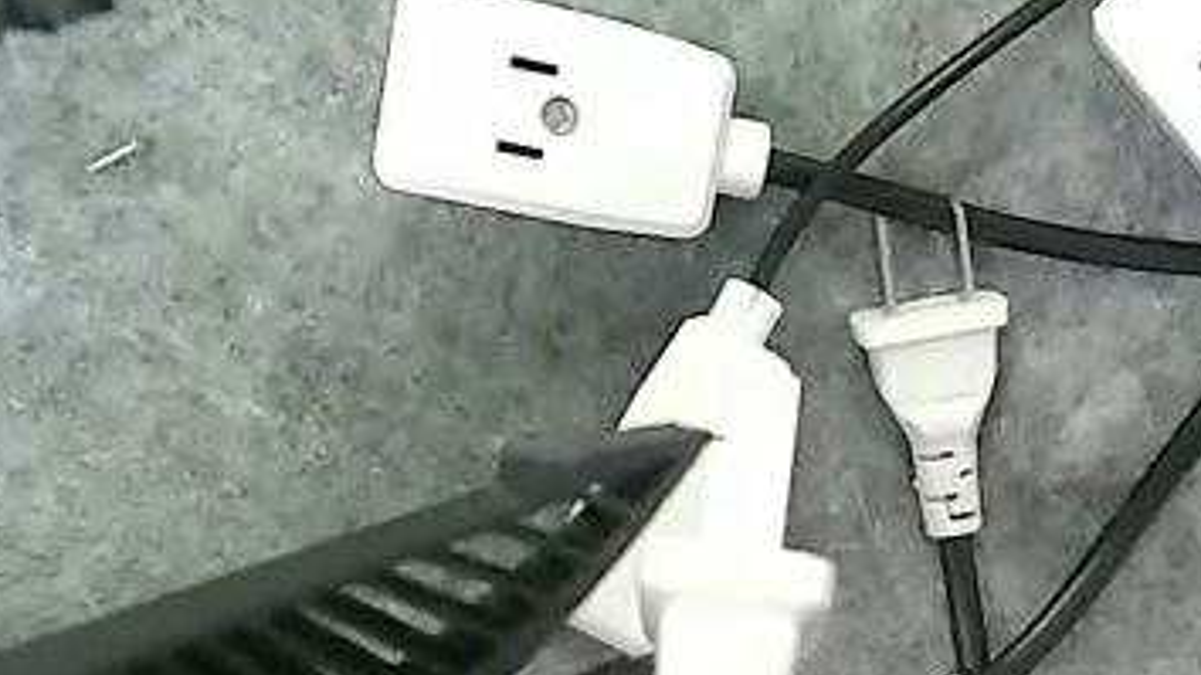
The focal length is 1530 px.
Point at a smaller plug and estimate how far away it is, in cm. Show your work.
Location: (938, 344)
Edge pixels: (873, 373), (995, 373)
Span in the image = 995 − 873 = 122 px
Actual span ≈ 1.9 cm
Distance from the camera = focal length × actual span / span in the image = 1530 × 1.9 / 122 = 23.8 cm
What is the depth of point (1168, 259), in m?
0.247
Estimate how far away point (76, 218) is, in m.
0.237
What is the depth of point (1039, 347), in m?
0.250
